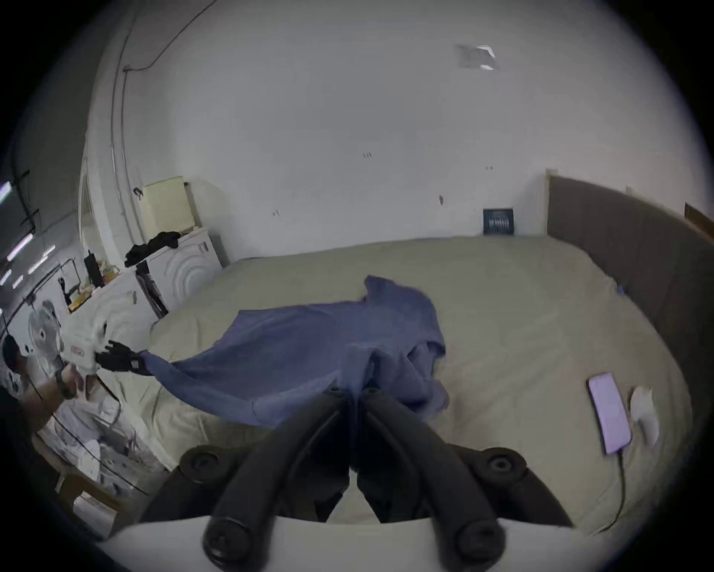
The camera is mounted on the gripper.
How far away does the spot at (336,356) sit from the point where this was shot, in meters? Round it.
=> Approximately 0.42 meters.
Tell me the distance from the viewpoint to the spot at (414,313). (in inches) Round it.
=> That's 19 inches.
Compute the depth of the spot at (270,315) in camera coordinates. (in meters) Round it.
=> 0.62 meters or so.
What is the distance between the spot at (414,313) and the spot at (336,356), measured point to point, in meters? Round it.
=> Around 0.21 meters.
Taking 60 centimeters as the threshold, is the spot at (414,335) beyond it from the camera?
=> no
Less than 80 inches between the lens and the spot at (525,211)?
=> yes
